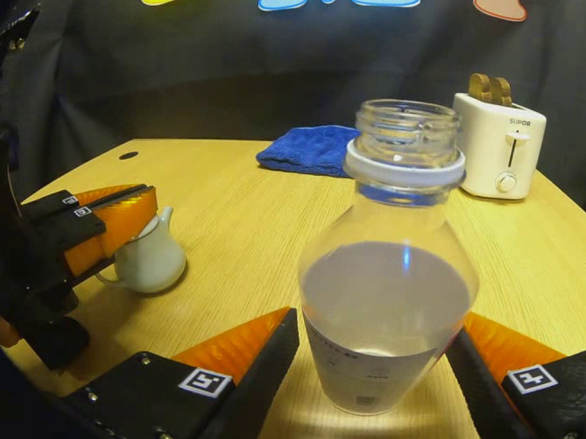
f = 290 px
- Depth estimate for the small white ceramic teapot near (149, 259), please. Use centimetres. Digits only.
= 23.8
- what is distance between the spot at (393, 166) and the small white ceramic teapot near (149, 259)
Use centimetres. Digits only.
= 24.3
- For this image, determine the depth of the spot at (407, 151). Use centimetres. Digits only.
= 6.6
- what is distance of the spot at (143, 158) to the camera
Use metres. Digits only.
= 0.590
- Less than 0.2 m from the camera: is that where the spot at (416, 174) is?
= Yes
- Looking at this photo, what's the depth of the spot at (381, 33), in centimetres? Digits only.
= 40.5
